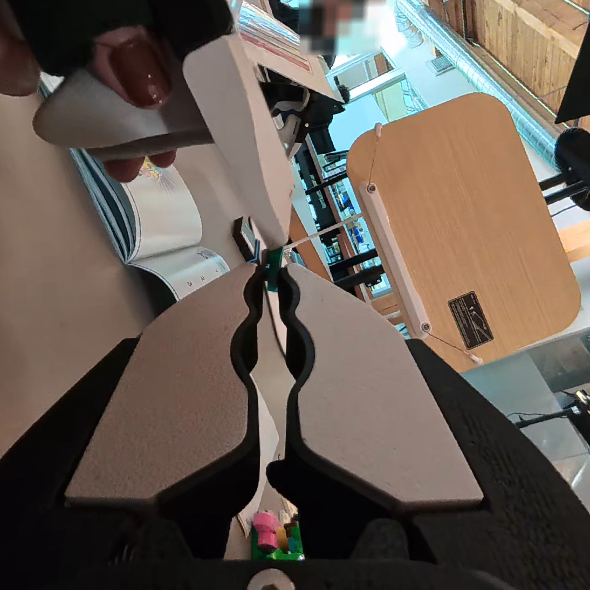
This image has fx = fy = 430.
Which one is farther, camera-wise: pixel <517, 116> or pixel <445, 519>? The more distant is pixel <517, 116>.
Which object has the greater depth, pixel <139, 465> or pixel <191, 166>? Pixel <191, 166> lies farther out.
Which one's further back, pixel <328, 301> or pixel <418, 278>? The farther one is pixel <418, 278>.
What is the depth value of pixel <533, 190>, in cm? About 59.7 centimetres from the camera.
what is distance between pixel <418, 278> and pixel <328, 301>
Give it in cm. It comes to 49.5 centimetres.
